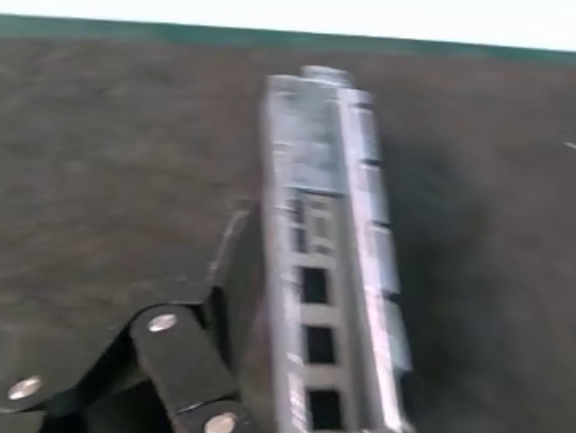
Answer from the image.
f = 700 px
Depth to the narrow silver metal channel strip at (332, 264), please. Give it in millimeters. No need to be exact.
It's 221 mm away.

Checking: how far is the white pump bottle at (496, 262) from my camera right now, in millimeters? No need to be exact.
No white pump bottle in view, so I can't say.

